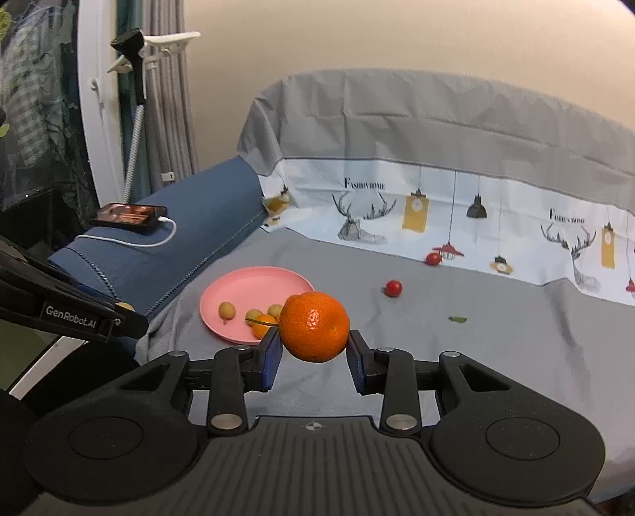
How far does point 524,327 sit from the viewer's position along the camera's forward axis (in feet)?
1.397

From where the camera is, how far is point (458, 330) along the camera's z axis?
442 millimetres

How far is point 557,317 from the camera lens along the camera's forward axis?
42.8 cm

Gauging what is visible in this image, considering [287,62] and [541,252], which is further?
[287,62]

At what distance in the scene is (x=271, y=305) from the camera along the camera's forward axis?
1.655 feet

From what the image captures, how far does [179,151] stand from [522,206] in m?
1.198

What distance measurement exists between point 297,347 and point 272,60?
3.442 feet

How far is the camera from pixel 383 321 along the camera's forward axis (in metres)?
0.477

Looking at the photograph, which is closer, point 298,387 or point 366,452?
point 366,452

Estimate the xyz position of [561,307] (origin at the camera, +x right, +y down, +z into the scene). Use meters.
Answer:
(0.493, 0.082, 0.438)

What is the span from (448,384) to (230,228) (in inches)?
25.21

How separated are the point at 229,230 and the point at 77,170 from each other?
65.24 inches

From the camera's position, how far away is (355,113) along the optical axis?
0.723 m

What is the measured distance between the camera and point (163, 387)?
0.069m

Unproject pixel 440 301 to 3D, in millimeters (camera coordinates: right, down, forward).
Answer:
(230, 64, 511)

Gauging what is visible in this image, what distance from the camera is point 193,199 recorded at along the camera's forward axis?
0.576 metres

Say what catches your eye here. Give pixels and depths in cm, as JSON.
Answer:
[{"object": "mandarin", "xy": [314, 326], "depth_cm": 13.0}, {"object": "plate", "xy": [254, 284], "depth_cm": 54.8}]

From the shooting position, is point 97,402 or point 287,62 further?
point 287,62
